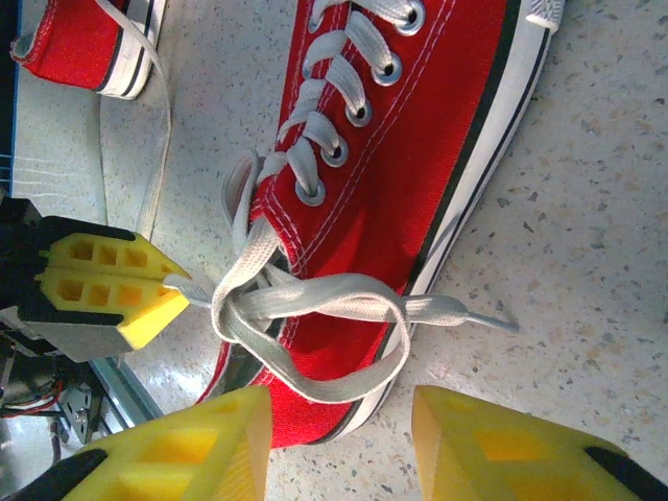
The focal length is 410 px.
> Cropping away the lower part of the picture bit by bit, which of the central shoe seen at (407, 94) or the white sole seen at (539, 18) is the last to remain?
the white sole
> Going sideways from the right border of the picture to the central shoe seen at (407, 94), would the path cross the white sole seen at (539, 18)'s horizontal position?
yes
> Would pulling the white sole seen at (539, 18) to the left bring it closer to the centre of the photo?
yes
